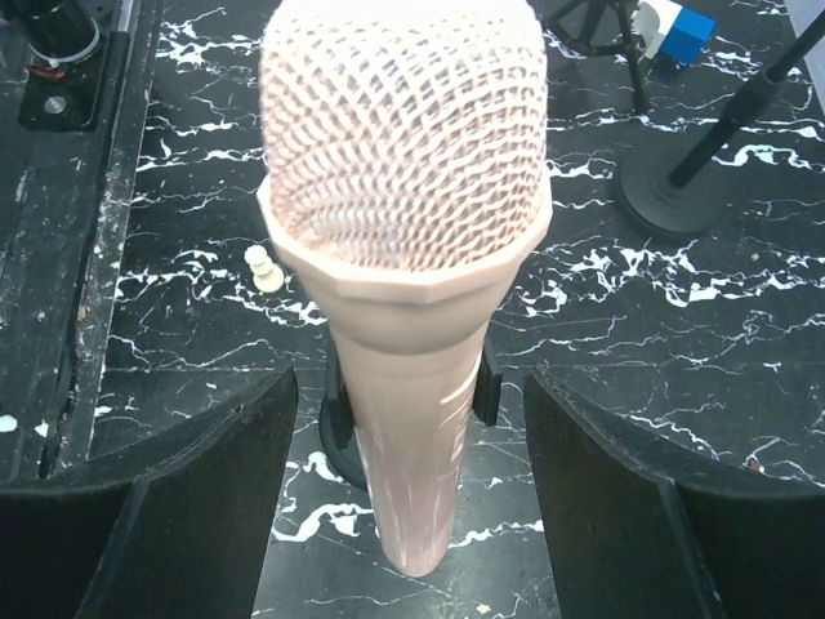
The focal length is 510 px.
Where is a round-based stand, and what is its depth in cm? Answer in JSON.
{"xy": [672, 213], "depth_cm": 46.5}
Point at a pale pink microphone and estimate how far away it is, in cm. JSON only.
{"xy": [405, 192], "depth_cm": 7.3}
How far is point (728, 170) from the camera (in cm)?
50.3
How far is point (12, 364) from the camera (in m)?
0.409
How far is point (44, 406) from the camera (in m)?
0.401
